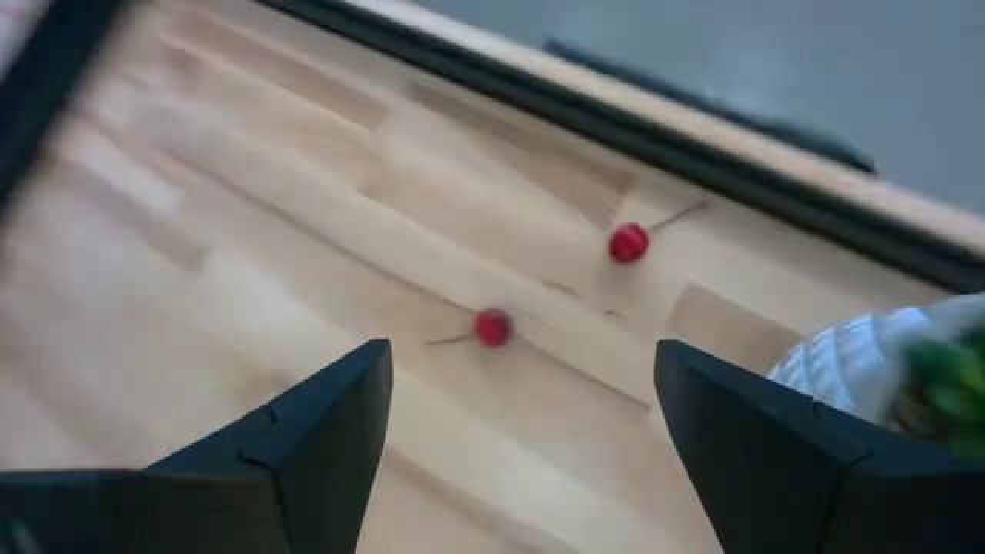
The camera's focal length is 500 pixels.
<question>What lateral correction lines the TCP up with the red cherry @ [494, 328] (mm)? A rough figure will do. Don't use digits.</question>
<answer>Eight millimetres left.</answer>
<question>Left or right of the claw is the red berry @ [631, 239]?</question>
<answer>Right.</answer>
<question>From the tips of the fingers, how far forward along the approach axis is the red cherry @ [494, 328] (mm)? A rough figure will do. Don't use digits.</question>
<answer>One hundred sixty-eight millimetres.</answer>
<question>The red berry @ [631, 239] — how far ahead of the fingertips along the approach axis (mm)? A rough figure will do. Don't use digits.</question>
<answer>One hundred seventy-seven millimetres.</answer>
